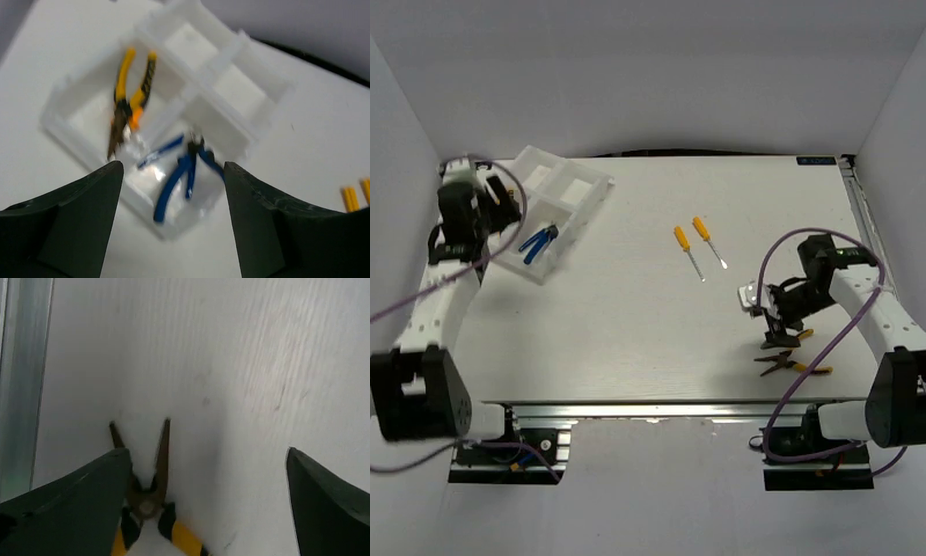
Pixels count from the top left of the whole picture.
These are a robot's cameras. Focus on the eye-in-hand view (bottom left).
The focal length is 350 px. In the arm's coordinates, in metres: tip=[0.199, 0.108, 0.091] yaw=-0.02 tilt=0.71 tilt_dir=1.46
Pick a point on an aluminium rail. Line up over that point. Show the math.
Aluminium rail: pixel (8, 333)
Going straight down, the gripper lands at: (202, 419)
Error right in the picture ≈ -0.121 m
Error up in the picture ≈ 0.055 m
Picture right, in the arm's axes = (cos(yaw), sin(yaw)) = (cos(-0.02), sin(-0.02)) = (1.000, -0.020)
Picture up, in the arm's axes = (-sin(yaw), cos(yaw)) = (0.020, 1.000)
Move = error right × picture right + error up × picture up = -0.121 × (1.000, -0.020) + 0.055 × (0.020, 1.000) = (-0.120, 0.057) m
Goal = tip + move = (0.199, 0.108) + (-0.120, 0.057) = (0.079, 0.165) m
Length of the move = √((-0.120)² + 0.057²) = 0.133 m
Already lined up (within 0.02 m)? 0.133 ≥ 0.02, so no
